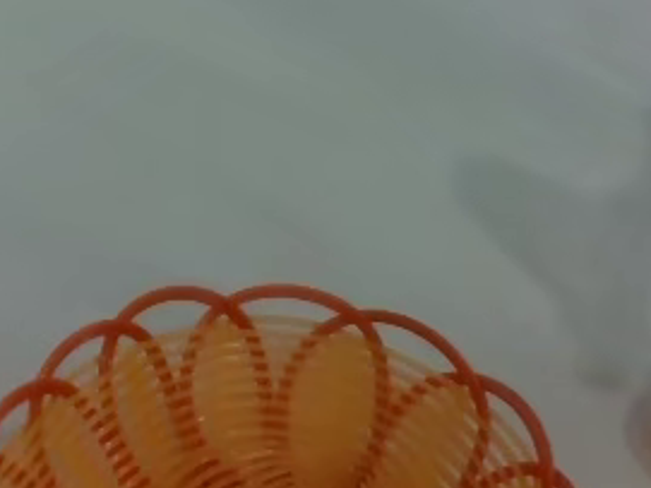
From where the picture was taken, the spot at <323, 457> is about 390 mm away.
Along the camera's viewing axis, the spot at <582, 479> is 460 mm out.
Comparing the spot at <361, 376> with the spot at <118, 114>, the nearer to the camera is the spot at <361, 376>.
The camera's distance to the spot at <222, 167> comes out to 527 mm.
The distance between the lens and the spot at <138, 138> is 524 mm.
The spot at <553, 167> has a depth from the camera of 604 mm.
